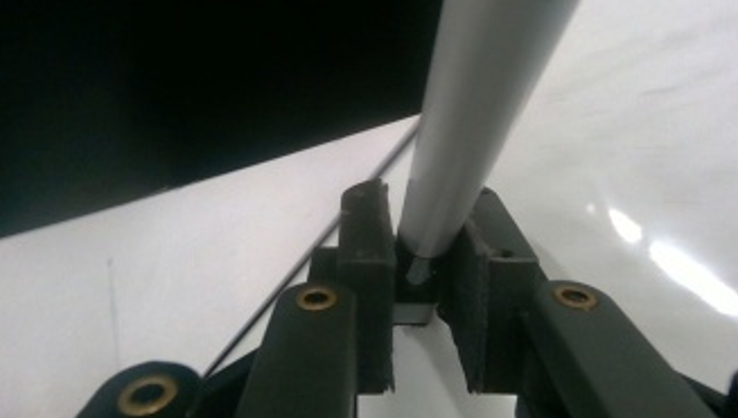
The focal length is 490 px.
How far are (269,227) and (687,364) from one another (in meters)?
0.239

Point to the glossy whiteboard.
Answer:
[684,150]

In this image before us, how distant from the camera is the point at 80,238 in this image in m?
0.316

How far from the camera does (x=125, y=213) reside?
333 millimetres

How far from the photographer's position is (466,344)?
8.4cm

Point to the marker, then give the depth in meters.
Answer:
[493,59], 0.053 meters

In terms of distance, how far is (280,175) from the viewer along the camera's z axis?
0.357 meters

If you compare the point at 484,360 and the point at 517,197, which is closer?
the point at 484,360

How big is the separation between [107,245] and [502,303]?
0.978 ft

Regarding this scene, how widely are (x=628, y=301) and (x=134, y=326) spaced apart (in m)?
0.262

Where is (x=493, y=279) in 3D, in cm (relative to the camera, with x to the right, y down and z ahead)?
(1.9, 1.1, 7.6)

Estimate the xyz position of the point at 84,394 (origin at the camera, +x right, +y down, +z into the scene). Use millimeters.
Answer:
(-134, 87, 233)

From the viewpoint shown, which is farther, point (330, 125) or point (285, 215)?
point (330, 125)

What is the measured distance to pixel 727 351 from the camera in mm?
237

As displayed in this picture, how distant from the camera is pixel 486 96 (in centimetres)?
5.7

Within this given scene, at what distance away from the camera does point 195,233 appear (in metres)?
0.314

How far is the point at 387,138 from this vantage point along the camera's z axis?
1.271 feet

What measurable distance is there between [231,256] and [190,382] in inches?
9.62

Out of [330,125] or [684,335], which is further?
[330,125]
